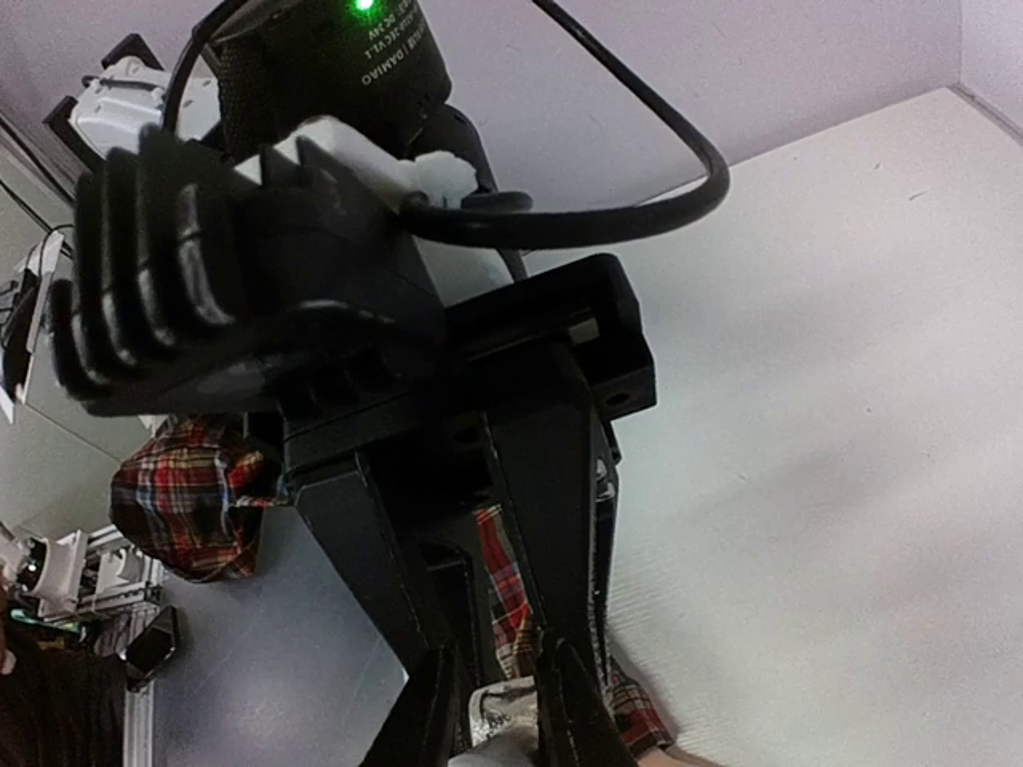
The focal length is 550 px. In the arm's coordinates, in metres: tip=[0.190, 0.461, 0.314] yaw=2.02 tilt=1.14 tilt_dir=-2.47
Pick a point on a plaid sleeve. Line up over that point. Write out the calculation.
Plaid sleeve: at (644, 734)
Going straight down, the gripper lands at: (697, 698)
Error right in the picture ≈ -0.031 m
Error up in the picture ≈ -0.020 m
Picture right, in the arm's axes = (cos(yaw), sin(yaw)) = (cos(2.02), sin(2.02)) = (-0.434, 0.901)
Picture up, in the arm's axes = (-sin(yaw), cos(yaw)) = (-0.901, -0.434)
Move = error right × picture right + error up × picture up = -0.031 × (-0.434, 0.901) + (-0.020) × (-0.901, -0.434) = (0.031, -0.019) m
Target = tip + move = (0.190, 0.461) + (0.031, -0.019) = (0.221, 0.442) m
Length of the move = √(0.031² + (-0.019)²) = 0.036 m
Lined up already (within 0.02 m)? 0.036 ≥ 0.02, so no
